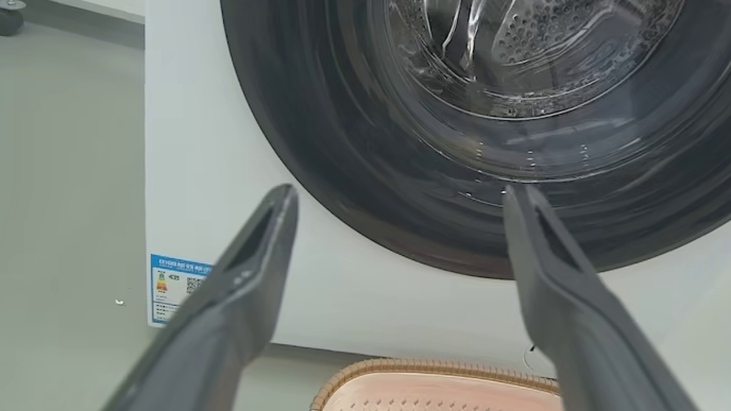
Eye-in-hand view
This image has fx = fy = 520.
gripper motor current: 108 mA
> Looking at this photo, what's the depth of the surface at (68,388)? I need it in mm. A rough figure will do. Tell me briefly.
I'd estimate 541 mm.
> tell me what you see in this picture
two grey gripper fingers reach toward the front of a white washing machine with a dark round door, and part of a pink basket with a tan rim shows at the bottom.
> Give the 3D distance separating the washer at (186,98) and the surface at (303,266). I need it in mm. A rough figure will do. Tell me briefly.
Around 199 mm, point to point.
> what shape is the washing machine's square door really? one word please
round
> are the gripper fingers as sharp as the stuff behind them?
no, the fingers look blurrier than the things behind them.
> Check whether the distance from the camera to the washer at (186,98) is below 740 mm. (Y/N)
Y
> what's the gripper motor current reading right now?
the gripper motor current is 108 mA.
